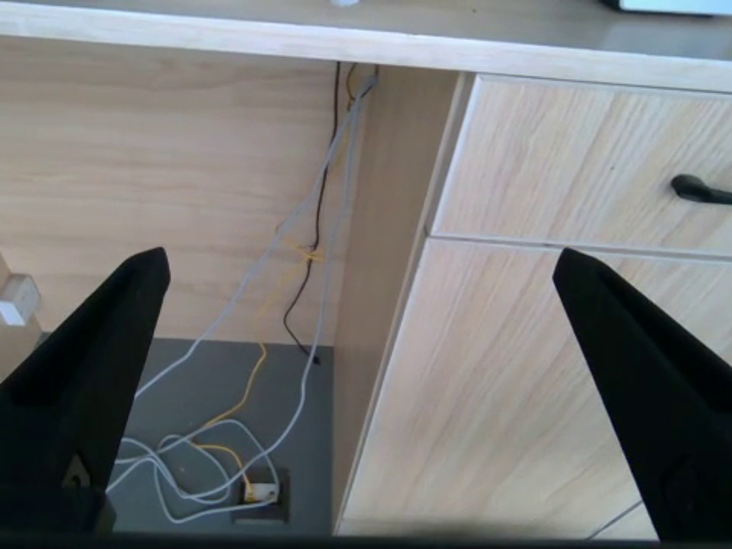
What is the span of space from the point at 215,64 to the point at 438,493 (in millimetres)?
768

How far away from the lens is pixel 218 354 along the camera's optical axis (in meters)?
1.360

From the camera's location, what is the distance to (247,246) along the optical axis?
3.776ft

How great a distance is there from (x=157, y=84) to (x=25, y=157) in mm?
337

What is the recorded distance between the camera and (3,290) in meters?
1.151

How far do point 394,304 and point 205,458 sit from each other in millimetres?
933

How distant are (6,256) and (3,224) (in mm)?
104

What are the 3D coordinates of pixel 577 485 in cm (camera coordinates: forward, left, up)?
(73.5, -29.2, -29.4)

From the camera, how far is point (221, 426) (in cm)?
123.7

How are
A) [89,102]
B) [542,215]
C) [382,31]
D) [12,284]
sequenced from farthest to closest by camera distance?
[12,284], [89,102], [542,215], [382,31]

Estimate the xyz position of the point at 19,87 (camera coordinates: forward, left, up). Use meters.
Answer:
(0.886, 0.610, 0.329)

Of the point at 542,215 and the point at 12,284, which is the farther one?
the point at 12,284

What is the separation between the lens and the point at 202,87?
35.04 inches

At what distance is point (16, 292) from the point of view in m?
1.151

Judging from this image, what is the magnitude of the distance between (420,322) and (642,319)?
0.344 metres

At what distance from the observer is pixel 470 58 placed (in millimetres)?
271

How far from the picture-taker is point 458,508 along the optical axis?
811 millimetres

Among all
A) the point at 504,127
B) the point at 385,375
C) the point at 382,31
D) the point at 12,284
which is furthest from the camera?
the point at 12,284

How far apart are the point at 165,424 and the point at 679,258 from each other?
3.808 ft

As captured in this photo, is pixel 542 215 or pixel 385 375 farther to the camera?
pixel 385 375

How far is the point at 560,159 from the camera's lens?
1.060 feet

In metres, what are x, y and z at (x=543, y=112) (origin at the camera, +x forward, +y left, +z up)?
(0.297, -0.098, 0.089)

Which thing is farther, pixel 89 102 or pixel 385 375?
pixel 89 102
